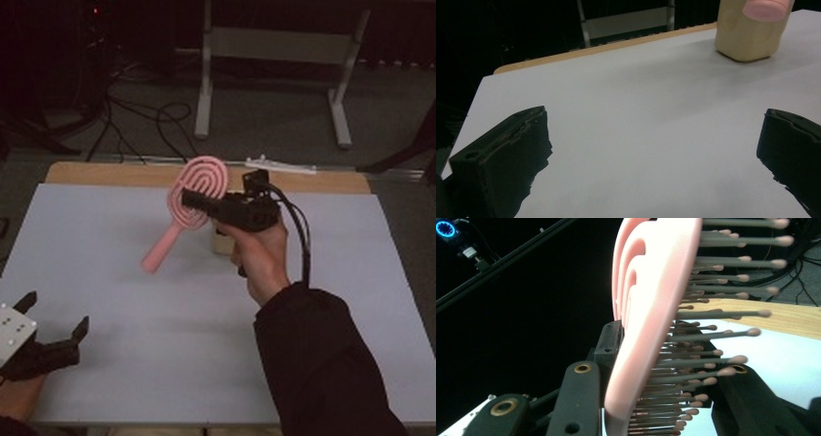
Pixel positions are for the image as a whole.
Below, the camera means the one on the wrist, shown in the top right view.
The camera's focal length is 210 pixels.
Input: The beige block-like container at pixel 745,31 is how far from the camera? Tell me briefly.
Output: 12.3 inches or so.
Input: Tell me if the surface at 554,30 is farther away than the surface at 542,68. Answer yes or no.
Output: yes
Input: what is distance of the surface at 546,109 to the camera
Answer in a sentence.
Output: It's roughly 11.2 inches from the lens.
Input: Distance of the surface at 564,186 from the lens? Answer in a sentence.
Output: That's 7.3 inches.
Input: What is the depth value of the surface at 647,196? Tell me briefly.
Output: 6.7 inches from the camera.
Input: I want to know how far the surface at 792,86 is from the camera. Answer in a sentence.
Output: It's roughly 10.9 inches from the lens.
